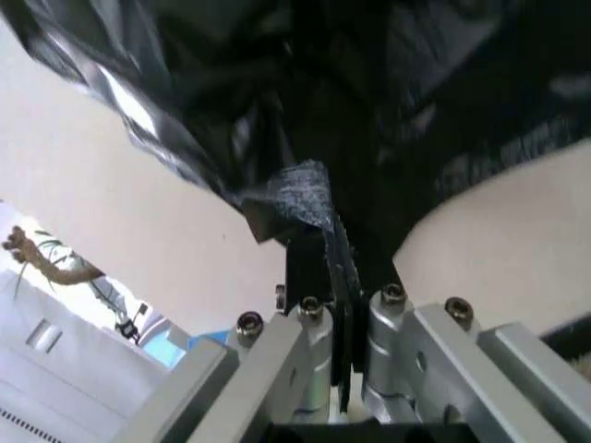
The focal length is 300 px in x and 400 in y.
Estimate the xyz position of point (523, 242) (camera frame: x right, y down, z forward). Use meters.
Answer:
(0.288, 0.017, 0.369)

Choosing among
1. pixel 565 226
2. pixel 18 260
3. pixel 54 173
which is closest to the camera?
pixel 565 226

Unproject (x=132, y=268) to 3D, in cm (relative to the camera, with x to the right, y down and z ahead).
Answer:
(-31.9, 6.6, 59.8)

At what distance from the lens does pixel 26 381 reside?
37.22 inches

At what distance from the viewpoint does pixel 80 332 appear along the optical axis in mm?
1077

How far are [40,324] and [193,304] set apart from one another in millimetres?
787

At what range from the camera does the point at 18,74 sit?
41.3cm

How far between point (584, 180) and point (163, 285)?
65.5cm

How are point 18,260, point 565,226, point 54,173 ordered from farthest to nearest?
point 18,260
point 54,173
point 565,226

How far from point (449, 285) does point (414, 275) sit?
1.98 inches

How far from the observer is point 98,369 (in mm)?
1062

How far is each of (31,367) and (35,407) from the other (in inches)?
3.80

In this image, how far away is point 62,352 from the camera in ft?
3.355

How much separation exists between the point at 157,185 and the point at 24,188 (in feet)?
0.945

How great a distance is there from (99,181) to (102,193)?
0.061 feet

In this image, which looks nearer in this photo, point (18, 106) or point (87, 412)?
point (18, 106)

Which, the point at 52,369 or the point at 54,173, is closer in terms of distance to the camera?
the point at 54,173

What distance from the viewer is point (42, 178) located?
1.701 feet

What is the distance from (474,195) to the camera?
355mm

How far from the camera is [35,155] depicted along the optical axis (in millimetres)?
491

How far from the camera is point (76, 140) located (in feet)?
1.494

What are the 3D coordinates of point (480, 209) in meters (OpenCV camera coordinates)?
(0.229, -0.014, 0.362)
